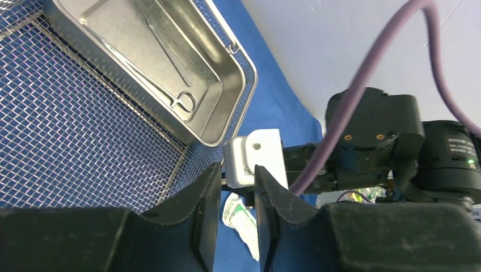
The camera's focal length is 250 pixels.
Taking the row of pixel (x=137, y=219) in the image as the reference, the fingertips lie above it.
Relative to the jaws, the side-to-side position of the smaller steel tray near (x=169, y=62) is 9.5 centimeters left.
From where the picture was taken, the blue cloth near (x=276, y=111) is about 57.1 centimeters away.
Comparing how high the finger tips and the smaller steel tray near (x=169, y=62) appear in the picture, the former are lower.
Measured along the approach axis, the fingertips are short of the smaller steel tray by 21.2 centimeters.
